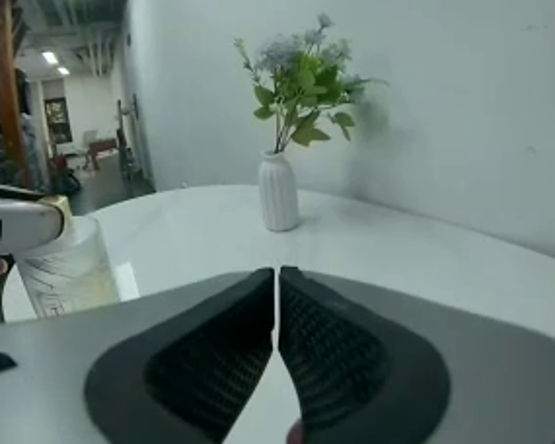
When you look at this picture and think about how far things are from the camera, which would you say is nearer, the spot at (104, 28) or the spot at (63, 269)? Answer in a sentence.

It looks like the spot at (63, 269) is nearer.

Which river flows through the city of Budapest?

The Danube

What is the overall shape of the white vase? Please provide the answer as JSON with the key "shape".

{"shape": "cylindrical"}

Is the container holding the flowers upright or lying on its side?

Upright

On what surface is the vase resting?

On a white table

